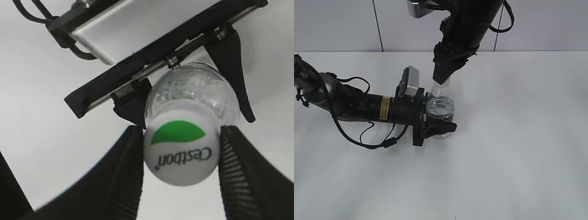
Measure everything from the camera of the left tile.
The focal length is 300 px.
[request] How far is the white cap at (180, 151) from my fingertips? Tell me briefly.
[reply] Right now, the white cap at (180, 151) is 1.3 centimetres from the gripper tips.
